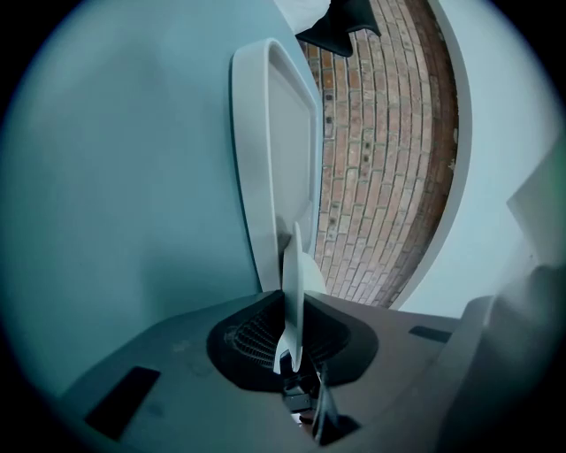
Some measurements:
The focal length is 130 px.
> Between the spot at pixel (265,272) and the tray seen at (275,151), what's the distance?
12.6 cm
> Give me the depth of the spot at pixel (302,115).
18.5 cm
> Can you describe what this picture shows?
A sideways fisheye view shows a grey gripper with a thin white object at its jaws, next to a shallow white tray on a blue surface, with a brick wall behind.
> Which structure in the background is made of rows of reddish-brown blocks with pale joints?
Wall
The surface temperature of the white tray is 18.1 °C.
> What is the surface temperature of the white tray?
The white tray's surface temperature is 18.1 °C.
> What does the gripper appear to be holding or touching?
A thin white object
